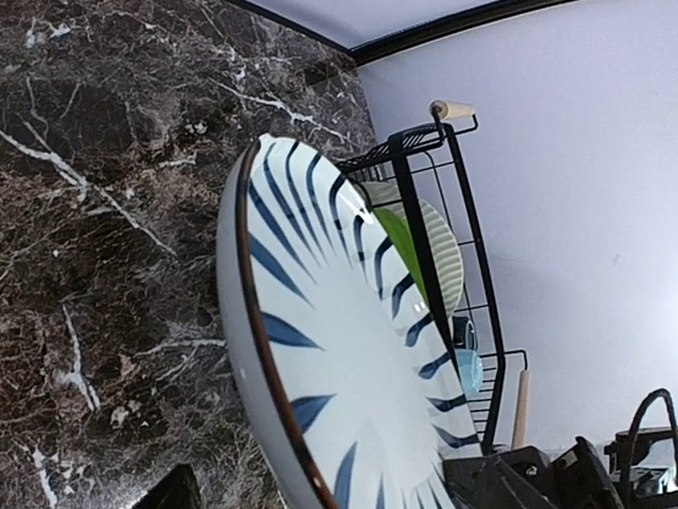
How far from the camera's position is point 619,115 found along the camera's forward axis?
0.612 meters

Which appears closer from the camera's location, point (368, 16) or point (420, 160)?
point (368, 16)

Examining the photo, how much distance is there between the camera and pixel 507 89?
0.698m

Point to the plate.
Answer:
(340, 335)

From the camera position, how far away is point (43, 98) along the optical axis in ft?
0.736

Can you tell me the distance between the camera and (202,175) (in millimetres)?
356

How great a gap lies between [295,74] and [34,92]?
0.371 metres

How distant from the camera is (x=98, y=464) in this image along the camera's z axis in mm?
218

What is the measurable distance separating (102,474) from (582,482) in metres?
0.294

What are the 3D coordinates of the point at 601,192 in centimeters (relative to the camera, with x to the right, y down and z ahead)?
(47.6, -11.4, 65.4)

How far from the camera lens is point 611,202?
648 mm

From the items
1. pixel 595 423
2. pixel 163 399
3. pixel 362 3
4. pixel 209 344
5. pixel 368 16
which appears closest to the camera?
pixel 163 399

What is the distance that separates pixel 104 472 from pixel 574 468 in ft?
0.955

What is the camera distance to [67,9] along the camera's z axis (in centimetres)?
23.9

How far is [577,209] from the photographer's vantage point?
0.680 m

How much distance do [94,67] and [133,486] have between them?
1.015ft

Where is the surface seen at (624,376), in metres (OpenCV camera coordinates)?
(0.569, 0.237, 0.675)
